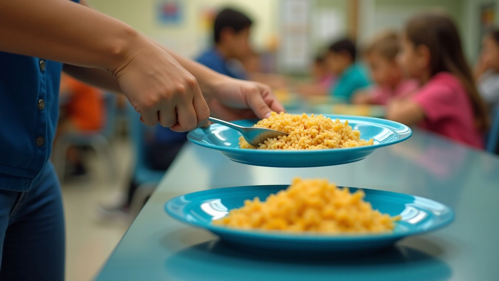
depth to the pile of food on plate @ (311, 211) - 65.8 cm
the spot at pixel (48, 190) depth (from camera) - 94.6 cm
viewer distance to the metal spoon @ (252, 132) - 87.8 cm
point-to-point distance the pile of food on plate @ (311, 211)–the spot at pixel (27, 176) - 37.2 cm
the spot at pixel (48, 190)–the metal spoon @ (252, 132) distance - 28.7 cm
